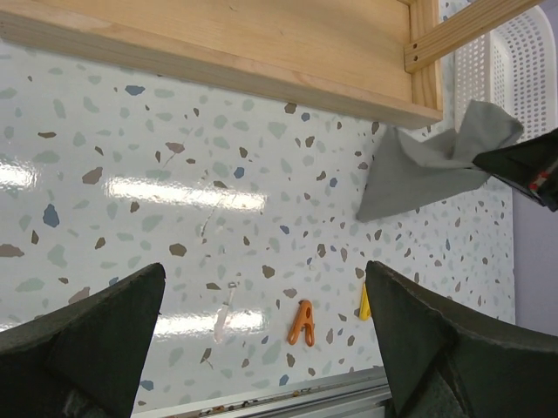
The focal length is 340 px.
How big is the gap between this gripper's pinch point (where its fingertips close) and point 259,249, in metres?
0.278

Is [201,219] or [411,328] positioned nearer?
[411,328]

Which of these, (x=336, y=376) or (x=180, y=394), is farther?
(x=336, y=376)

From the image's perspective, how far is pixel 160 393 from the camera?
35.5 centimetres

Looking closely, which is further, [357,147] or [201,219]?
[357,147]

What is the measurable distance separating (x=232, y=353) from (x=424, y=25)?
1.925 ft

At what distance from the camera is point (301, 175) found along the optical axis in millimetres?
464

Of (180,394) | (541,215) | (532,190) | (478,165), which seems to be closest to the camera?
(532,190)

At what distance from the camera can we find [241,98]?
0.425 metres

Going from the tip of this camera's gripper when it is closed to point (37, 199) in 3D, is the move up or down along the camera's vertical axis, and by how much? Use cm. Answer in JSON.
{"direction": "up", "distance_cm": 3.6}

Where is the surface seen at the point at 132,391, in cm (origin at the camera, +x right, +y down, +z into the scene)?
(-5.1, 6.1, 11.3)

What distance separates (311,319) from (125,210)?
26.2 centimetres

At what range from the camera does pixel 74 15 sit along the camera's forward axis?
0.292m

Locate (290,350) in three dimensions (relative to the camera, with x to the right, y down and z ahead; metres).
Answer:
(0.008, 0.179, 0.437)

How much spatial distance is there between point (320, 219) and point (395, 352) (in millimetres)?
364

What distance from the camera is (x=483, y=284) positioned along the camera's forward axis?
665 mm

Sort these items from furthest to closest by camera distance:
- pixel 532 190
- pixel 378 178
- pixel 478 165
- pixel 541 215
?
pixel 541 215 → pixel 378 178 → pixel 478 165 → pixel 532 190

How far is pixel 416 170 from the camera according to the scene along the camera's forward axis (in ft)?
1.554

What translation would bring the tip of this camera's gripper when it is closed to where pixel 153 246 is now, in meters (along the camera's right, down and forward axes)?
(-0.132, 0.013, 0.213)

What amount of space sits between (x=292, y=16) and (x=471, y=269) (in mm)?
547

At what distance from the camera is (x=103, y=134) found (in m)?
0.344

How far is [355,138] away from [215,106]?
8.68 inches

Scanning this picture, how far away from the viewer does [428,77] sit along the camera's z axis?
55.6 centimetres

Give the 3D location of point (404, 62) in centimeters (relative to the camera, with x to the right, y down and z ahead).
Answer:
(20.6, -25.6, 57.6)

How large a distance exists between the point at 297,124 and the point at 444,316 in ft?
1.335

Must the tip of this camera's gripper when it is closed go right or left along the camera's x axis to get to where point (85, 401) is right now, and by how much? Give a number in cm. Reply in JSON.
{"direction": "left", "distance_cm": 4.3}

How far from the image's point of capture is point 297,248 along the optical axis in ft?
1.484
